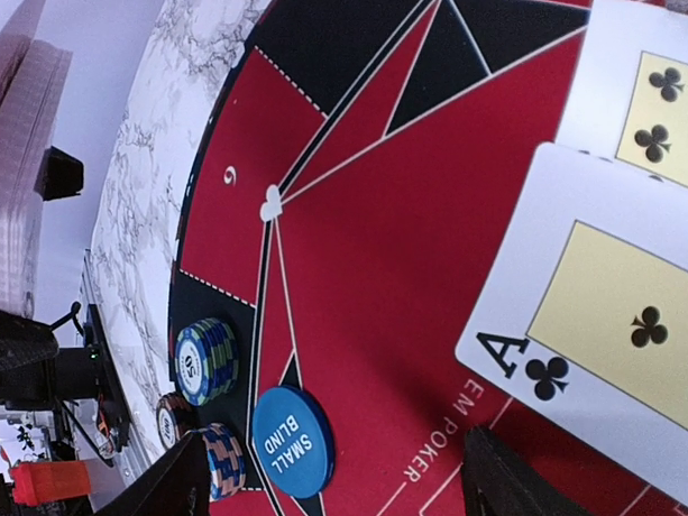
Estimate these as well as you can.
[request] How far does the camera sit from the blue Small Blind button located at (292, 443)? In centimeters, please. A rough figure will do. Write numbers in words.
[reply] Fourteen centimetres.
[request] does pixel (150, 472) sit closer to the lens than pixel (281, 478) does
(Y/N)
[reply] Y.
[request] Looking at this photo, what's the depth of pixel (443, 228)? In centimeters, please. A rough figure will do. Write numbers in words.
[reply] Eleven centimetres.
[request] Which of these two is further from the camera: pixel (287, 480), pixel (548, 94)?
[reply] Pixel (287, 480).
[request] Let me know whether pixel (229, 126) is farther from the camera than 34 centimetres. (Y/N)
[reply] N.
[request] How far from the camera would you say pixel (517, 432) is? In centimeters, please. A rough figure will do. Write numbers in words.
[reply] Nine centimetres.
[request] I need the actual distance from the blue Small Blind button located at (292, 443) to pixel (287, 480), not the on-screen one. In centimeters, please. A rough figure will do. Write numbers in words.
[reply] Two centimetres.
